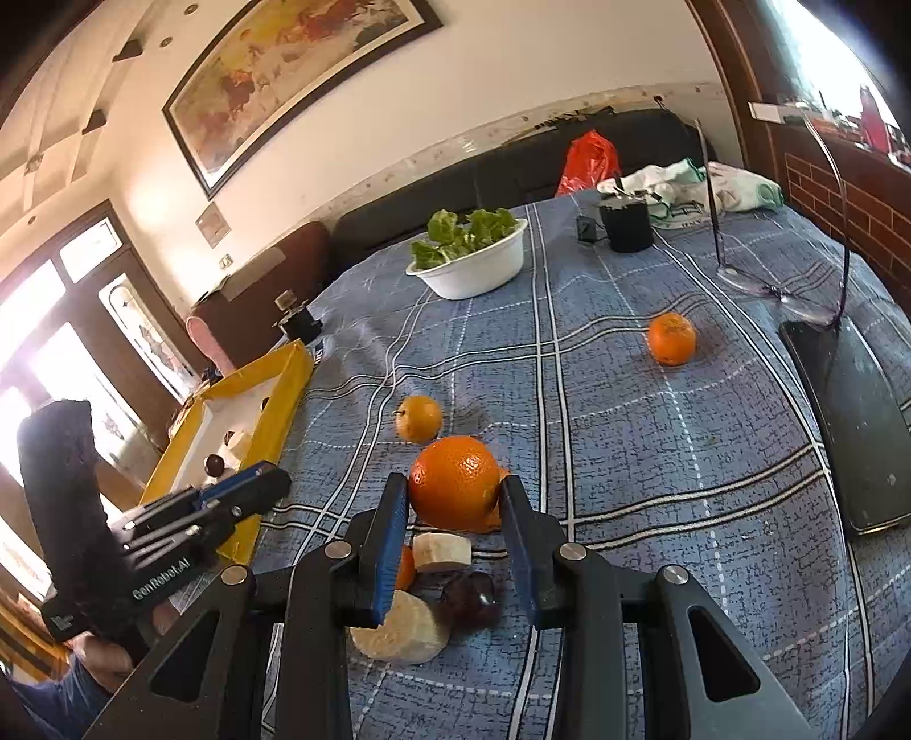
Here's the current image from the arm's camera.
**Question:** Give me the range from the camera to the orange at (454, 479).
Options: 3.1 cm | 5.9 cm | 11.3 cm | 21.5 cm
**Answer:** 11.3 cm

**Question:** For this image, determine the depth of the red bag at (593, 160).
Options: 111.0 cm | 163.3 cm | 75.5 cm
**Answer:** 75.5 cm

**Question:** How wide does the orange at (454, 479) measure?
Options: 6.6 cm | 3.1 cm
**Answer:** 3.1 cm

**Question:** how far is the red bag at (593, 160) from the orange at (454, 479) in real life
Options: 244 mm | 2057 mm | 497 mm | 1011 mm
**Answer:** 1011 mm

